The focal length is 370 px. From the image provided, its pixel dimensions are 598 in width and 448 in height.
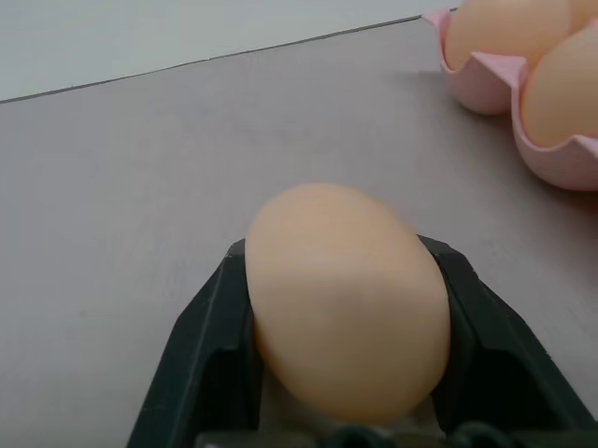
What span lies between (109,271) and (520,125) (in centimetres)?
12.1

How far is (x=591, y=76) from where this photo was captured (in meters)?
0.089

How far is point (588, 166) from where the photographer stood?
90 mm

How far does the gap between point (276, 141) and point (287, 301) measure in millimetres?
84

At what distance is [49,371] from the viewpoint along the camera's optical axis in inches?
3.24

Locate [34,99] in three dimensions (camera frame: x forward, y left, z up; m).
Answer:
(0.152, 0.111, 0.053)

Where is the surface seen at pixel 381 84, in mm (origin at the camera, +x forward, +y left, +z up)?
(158, -36, 61)

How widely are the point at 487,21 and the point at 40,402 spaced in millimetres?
160

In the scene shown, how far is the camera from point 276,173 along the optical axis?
0.123 m

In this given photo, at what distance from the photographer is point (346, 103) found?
14.9cm

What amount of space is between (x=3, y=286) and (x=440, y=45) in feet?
0.511

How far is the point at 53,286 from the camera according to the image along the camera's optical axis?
9.7 cm

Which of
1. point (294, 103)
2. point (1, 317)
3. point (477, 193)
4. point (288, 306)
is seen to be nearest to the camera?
point (288, 306)

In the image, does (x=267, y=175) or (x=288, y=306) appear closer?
(x=288, y=306)

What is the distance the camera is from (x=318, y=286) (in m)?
0.061

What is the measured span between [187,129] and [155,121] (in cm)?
1.4

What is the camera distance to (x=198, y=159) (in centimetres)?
12.8

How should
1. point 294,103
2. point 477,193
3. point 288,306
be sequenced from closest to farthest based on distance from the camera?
point 288,306 < point 477,193 < point 294,103

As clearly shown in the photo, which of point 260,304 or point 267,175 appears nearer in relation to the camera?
point 260,304

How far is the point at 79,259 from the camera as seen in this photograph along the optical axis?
0.102 metres

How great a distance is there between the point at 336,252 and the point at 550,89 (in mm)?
77

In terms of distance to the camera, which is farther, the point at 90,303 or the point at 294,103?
the point at 294,103

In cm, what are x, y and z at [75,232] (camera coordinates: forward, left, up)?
(10.8, 6.6, -0.2)
